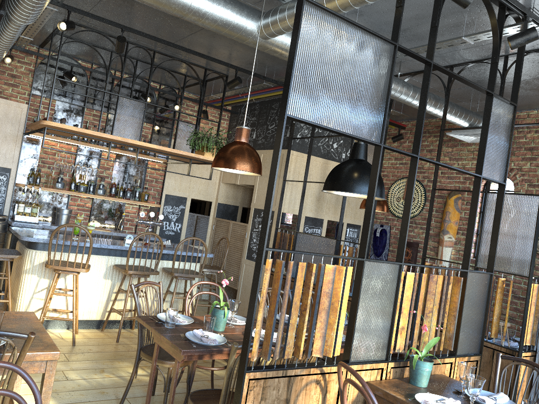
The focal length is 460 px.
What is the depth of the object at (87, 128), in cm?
658.3
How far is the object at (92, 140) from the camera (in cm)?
665.0
